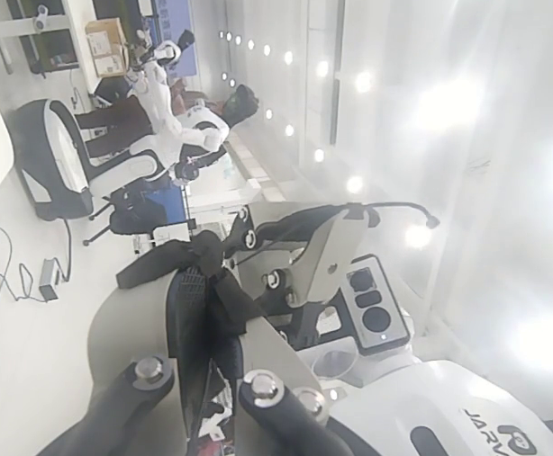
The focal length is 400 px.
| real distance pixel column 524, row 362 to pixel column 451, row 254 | 1.213 m. |
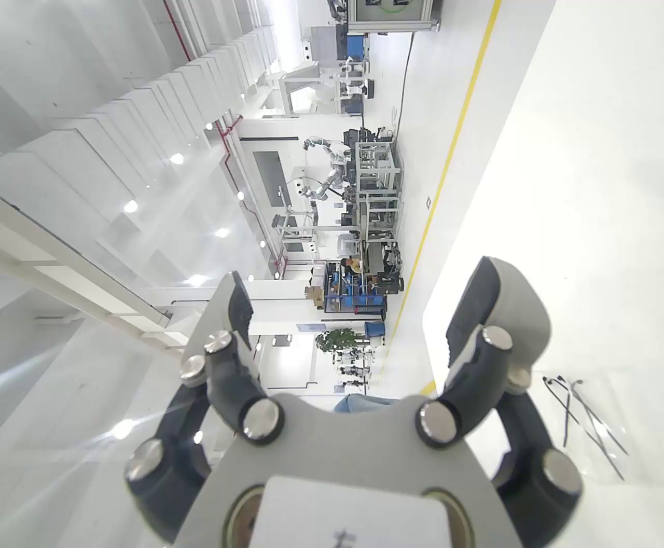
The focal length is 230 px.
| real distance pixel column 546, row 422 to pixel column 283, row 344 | 7.522 m. |
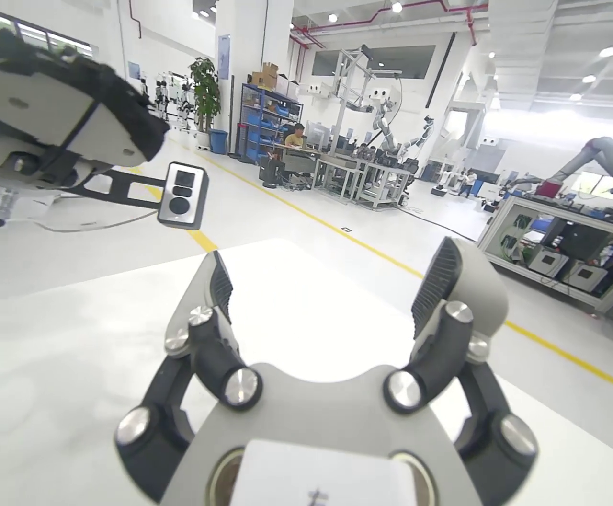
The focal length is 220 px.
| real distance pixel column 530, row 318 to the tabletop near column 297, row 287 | 2.377 m. |
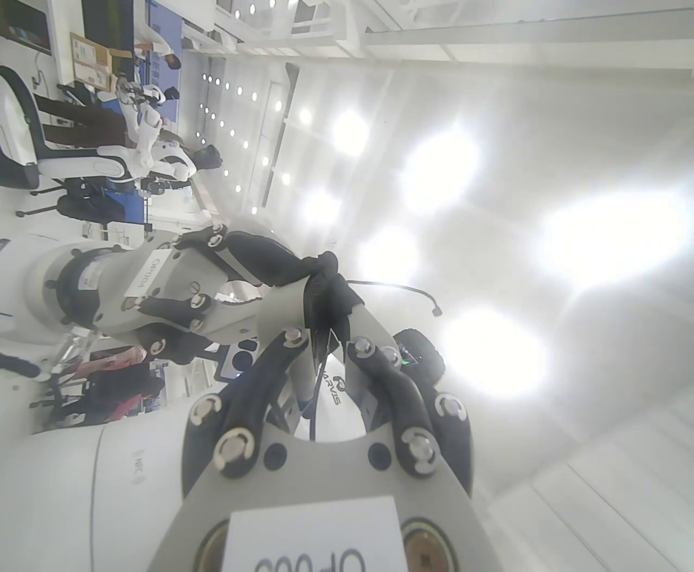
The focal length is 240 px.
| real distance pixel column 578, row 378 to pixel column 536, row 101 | 3.465 m. |
